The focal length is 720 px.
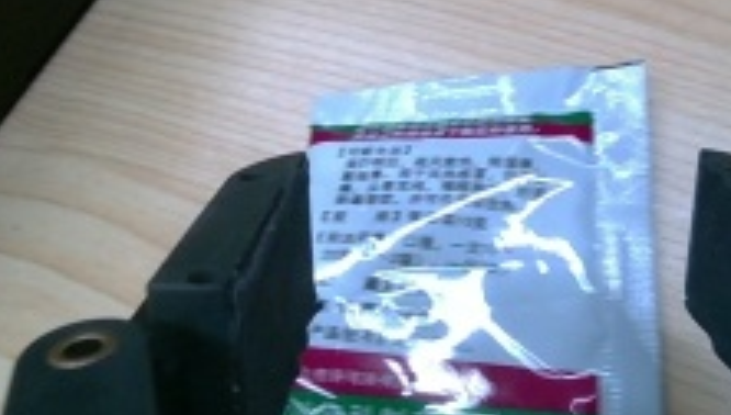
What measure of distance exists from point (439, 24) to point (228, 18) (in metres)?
0.056

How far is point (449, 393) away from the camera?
11.7 centimetres

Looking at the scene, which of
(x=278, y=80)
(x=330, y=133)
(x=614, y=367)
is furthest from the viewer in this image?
(x=278, y=80)

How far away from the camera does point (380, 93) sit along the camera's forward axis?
0.504 feet

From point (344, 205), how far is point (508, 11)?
0.063 metres

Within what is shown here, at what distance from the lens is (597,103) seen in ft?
0.450

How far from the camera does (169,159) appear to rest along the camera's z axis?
17.0cm

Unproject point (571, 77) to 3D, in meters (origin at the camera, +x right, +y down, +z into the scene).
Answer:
(0.042, -0.027, 0.142)

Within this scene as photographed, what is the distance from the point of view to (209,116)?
0.566 feet

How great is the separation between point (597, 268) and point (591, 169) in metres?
0.020

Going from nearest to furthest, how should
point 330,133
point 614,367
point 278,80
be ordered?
point 614,367
point 330,133
point 278,80

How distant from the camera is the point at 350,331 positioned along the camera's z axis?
12.5cm

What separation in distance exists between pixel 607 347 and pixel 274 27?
11.1 centimetres

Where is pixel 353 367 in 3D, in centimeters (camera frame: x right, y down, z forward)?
(-0.1, 2.6, 12.2)

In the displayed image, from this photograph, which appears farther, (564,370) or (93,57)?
(93,57)

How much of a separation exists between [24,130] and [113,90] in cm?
2.4

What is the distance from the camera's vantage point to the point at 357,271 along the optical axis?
0.129 meters

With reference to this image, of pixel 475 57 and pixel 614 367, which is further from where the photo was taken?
pixel 475 57

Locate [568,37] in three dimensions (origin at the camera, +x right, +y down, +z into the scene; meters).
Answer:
(0.045, -0.038, 0.154)

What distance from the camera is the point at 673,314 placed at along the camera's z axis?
124mm

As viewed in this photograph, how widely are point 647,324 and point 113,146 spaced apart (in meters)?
0.126

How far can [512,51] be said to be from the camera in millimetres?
157
